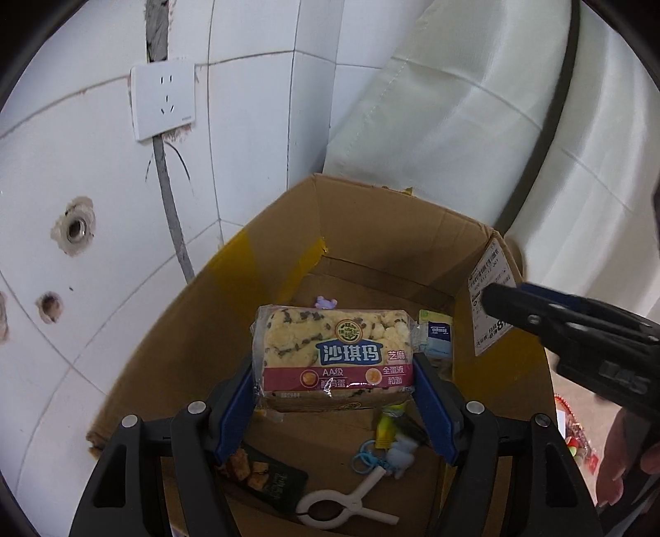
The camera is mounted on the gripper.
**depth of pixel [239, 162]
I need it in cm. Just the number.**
29.6

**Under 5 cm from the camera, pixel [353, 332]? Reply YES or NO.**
NO

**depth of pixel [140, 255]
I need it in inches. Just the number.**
9.9

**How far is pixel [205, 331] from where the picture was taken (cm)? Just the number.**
16.9

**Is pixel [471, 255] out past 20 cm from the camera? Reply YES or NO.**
YES

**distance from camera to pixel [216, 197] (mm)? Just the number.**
348

